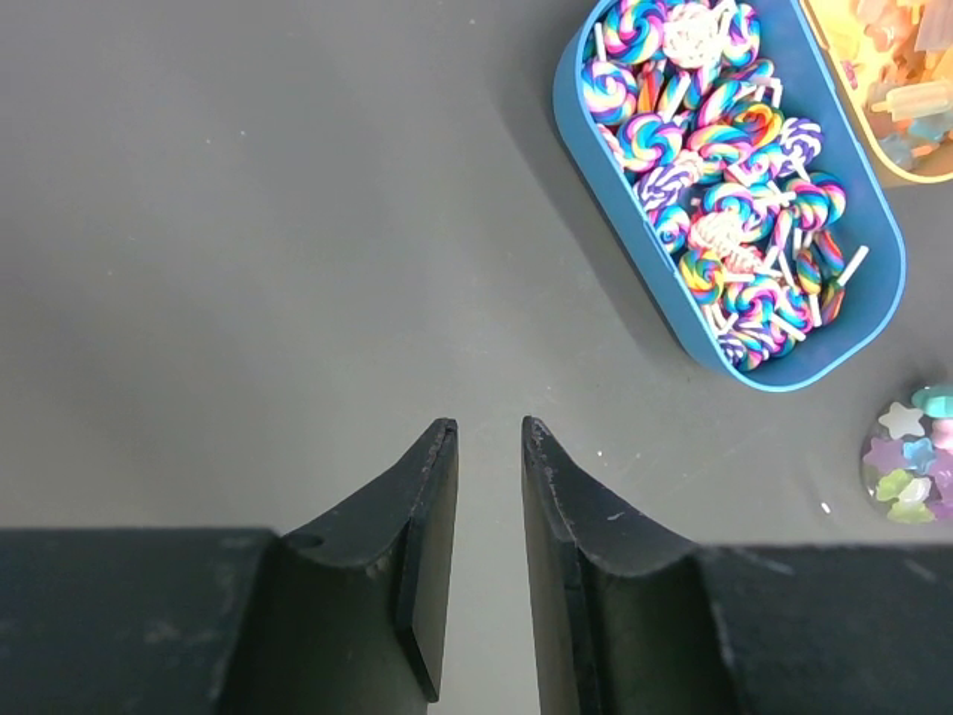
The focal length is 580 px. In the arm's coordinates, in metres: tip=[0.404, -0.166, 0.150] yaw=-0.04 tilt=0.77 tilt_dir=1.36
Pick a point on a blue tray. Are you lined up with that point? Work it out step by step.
Blue tray: at (874, 291)
Spot straight below the gripper: (444, 368)
Offset right in the picture ≈ 0.202 m
Offset up in the picture ≈ 0.036 m
Picture right, in the arm's axes = (cos(yaw), sin(yaw)) = (cos(-0.04), sin(-0.04)) = (0.999, -0.040)
Picture up, in the arm's axes = (-sin(yaw), cos(yaw)) = (0.040, 0.999)
Move = offset right × picture right + offset up × picture up = 0.202 × (0.999, -0.040) + 0.036 × (0.040, 0.999) = (0.203, 0.028) m
New position = tip + move = (0.404, -0.166) + (0.203, 0.028) = (0.607, -0.138) m
Length of the move = √(0.203² + 0.028²) = 0.205 m
Lined up (within 0.02 m)? 0.205 ≥ 0.02, so no
